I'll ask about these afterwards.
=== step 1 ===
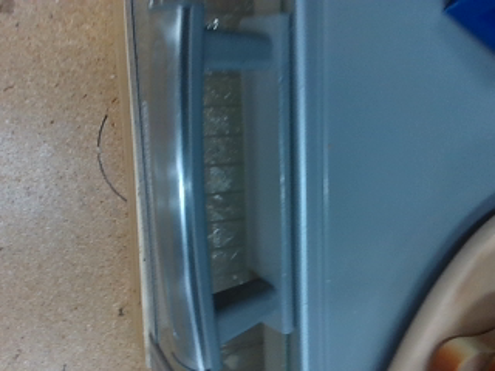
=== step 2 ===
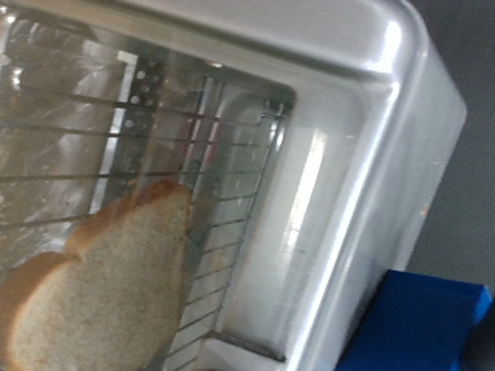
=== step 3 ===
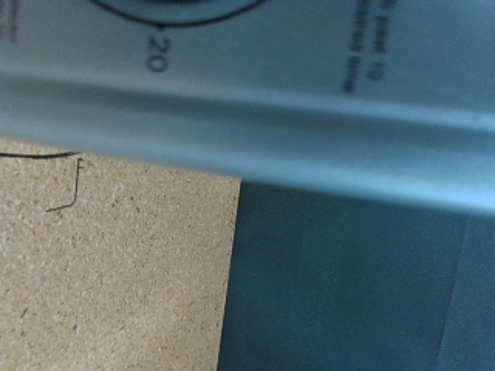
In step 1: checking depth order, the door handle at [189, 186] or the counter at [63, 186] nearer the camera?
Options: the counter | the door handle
the door handle
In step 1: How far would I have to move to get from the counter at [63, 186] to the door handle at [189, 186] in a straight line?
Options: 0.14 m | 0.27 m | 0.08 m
0.27 m
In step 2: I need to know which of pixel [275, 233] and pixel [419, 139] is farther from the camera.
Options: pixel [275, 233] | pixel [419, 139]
pixel [419, 139]
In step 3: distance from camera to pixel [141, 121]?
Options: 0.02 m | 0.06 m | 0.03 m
0.06 m
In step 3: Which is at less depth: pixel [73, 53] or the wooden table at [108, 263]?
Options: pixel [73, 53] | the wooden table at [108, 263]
pixel [73, 53]
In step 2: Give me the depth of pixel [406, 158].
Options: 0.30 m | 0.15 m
0.15 m
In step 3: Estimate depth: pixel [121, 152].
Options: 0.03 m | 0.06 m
0.06 m
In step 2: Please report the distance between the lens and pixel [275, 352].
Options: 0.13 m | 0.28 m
0.13 m
